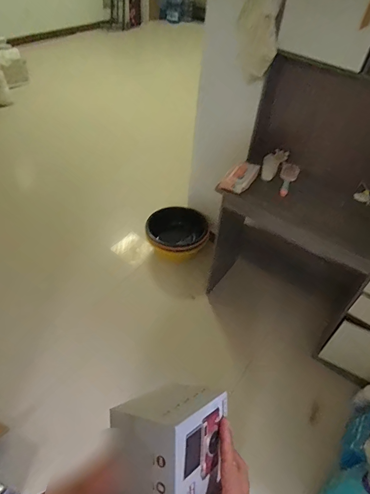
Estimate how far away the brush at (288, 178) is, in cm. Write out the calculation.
Edge pixels: (295, 164), (280, 196)
True span parallel to the image plane ≈ 14.5 cm
Span in the image = √((295 − 280)² + (196 − 164)²) = 35 px
Focal length ≈ 320 px
Depth = focal length × true span / span in the image = 320 × 14.5 / 35 = 132.6 cm
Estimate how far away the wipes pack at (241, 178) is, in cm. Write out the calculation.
Edge pixels: (216, 190), (260, 166)
True span parallel to the image plane ≈ 20.2 cm
Span in the image = √((260 − 216)² + (190 − 166)²) = 50 px
Depth = focal length × true span / span in the image = 320 × 20.2 / 50 = 129.3 cm
